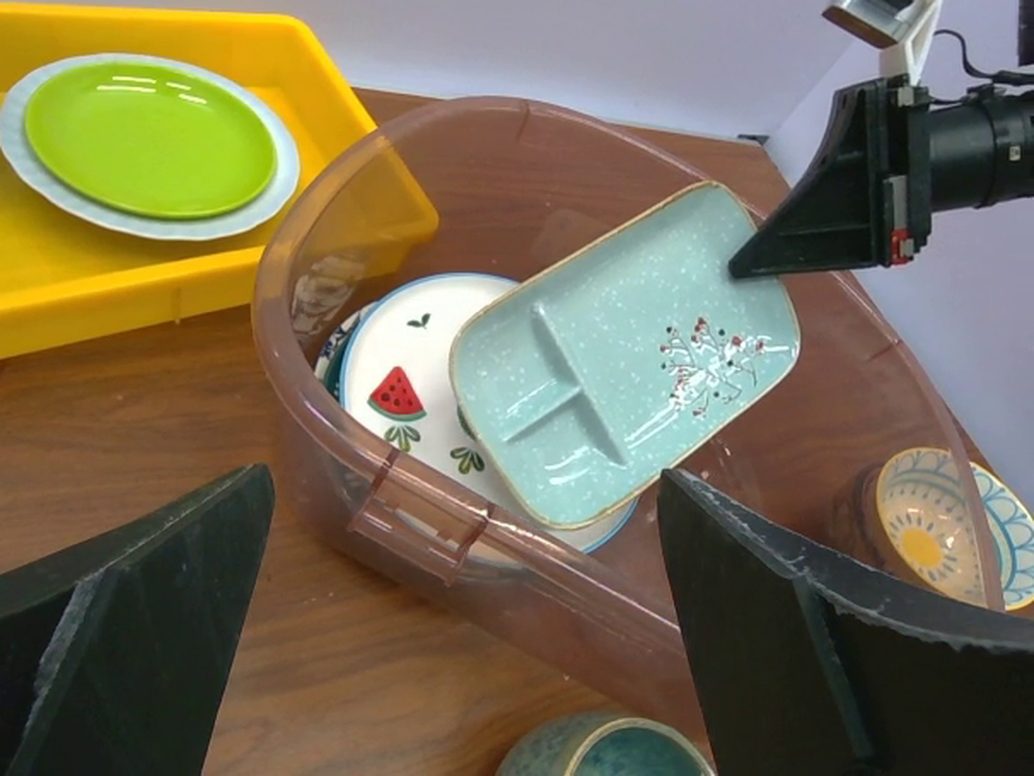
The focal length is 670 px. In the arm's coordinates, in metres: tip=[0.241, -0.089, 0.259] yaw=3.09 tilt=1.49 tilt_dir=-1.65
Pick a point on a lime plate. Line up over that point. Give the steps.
Lime plate: at (149, 140)
Going straight down, the gripper lands at: (296, 696)
Gap right in the picture ≈ -0.162 m
Gap up in the picture ≈ 0.325 m
Picture right, in the arm's axes = (cos(yaw), sin(yaw)) = (cos(3.09), sin(3.09)) = (-0.999, 0.052)
Picture up, in the arm's axes = (-sin(yaw), cos(yaw)) = (-0.052, -0.999)
Move = gap right × picture right + gap up × picture up = -0.162 × (-0.999, 0.052) + 0.325 × (-0.052, -0.999) = (0.145, -0.333) m
Target = tip + move = (0.241, -0.089) + (0.145, -0.333) = (0.386, -0.422) m
Length of the move = √(0.145² + (-0.333)²) = 0.363 m
Lined up to begin with (within 0.02 m)? 0.363 ≥ 0.02, so no
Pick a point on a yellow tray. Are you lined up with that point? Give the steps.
Yellow tray: at (0, 263)
Going straight down, the gripper lands at: (296, 696)
Gap right in the picture ≈ -0.215 m
Gap up in the picture ≈ 0.219 m
Picture right, in the arm's axes = (cos(yaw), sin(yaw)) = (cos(3.09), sin(3.09)) = (-0.999, 0.052)
Picture up, in the arm's axes = (-sin(yaw), cos(yaw)) = (-0.052, -0.999)
Move = gap right × picture right + gap up × picture up = -0.215 × (-0.999, 0.052) + 0.219 × (-0.052, -0.999) = (0.203, -0.230) m
Target = tip + move = (0.241, -0.089) + (0.203, -0.230) = (0.444, -0.319) m
Length of the move = √(0.203² + (-0.230)²) = 0.307 m
Lined up (within 0.02 m)? 0.307 ≥ 0.02, so no
